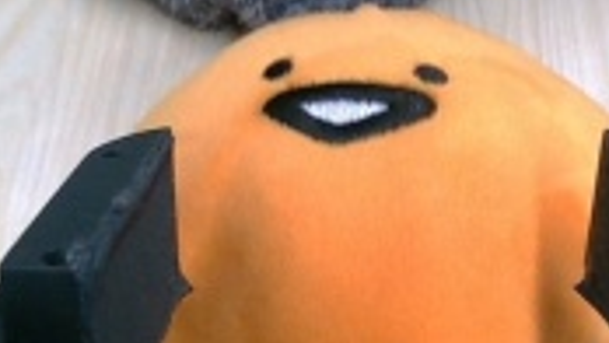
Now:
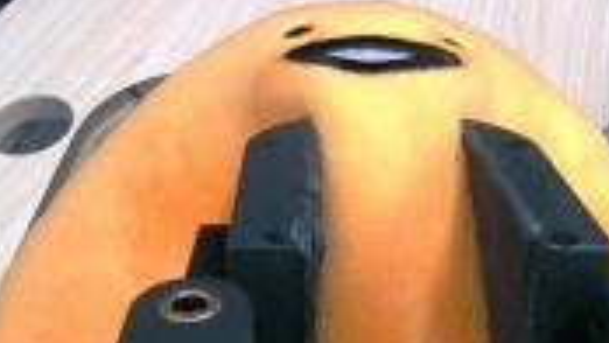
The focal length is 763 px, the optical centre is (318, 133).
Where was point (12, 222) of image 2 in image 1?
out of view
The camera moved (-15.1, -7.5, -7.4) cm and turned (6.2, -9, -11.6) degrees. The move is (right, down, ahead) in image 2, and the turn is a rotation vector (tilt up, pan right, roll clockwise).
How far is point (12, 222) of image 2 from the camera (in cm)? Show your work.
Match in image 1: out of view, so can't triangulate
Depth by eye ≈ 38.6 cm
